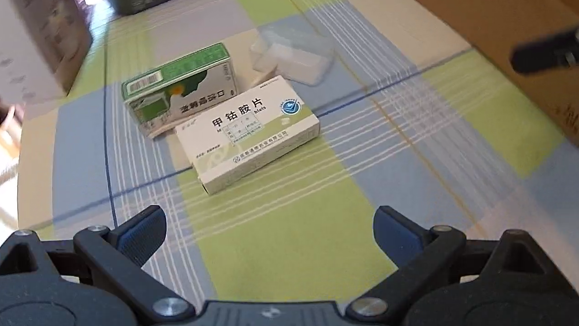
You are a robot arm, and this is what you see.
The white carton located at (22,29), as compared with the cardboard box located at (255,127), is found further to the left in the image.
In image terms, the vertical direction the white carton located at (22,29) must move to reach the cardboard box located at (255,127) is down.
